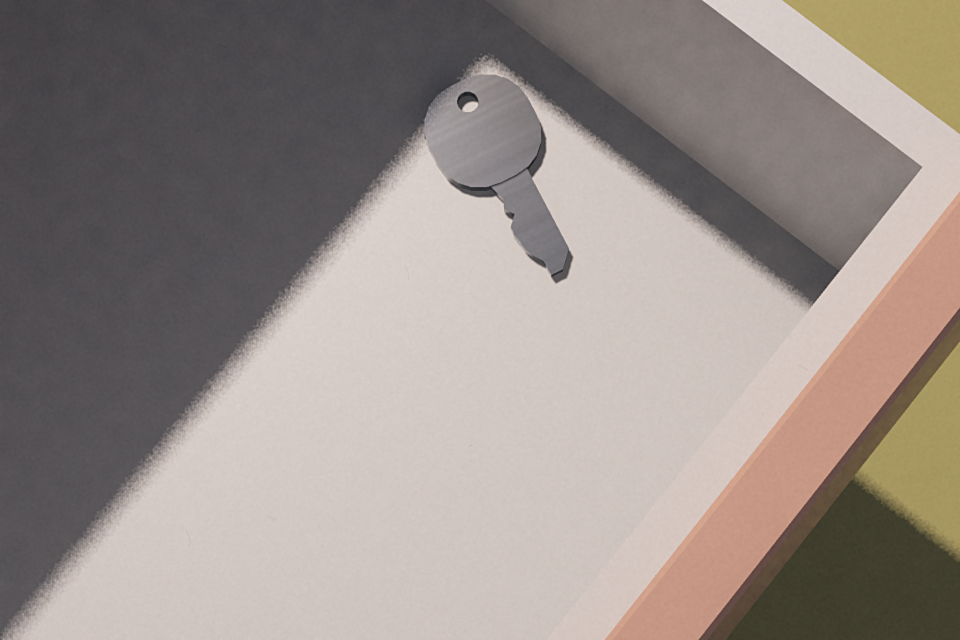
Between the surface at (574, 72) and the surface at (915, 243), the one that comes first in depth is the surface at (915, 243).
The estimated distance from the key at (496, 157) to the surface at (351, 293) is 37 millimetres.
Judging by eye, the key at (496, 157) is 650 millimetres from the camera.
The surface at (884, 606) appears at a camera distance of 775 millimetres.
The surface at (589, 437) lies at roughly 642 millimetres from the camera.
The surface at (351, 293) appears at a camera distance of 648 millimetres.
The camera is separated from the surface at (544, 605) by 636 millimetres.
The Euclidean distance from the surface at (896, 241) to the surface at (544, 605) measures 117 millimetres.
